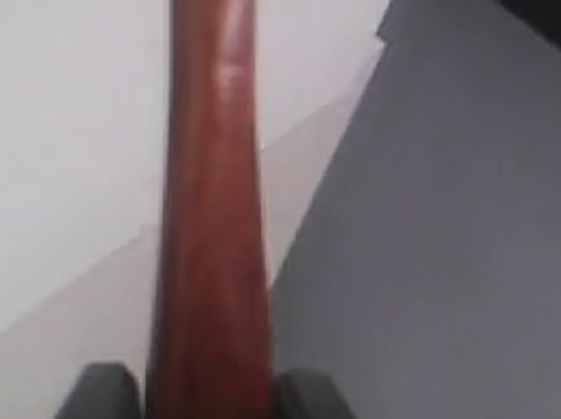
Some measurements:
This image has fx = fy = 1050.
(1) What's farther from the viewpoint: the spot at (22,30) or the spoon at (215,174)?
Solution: spot at (22,30)
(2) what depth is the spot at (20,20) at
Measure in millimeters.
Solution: 338
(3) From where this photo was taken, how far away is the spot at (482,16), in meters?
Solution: 1.061
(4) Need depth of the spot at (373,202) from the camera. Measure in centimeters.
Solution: 112.5
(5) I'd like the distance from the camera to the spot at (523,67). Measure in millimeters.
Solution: 1048
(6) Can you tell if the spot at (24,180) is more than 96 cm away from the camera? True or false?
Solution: False
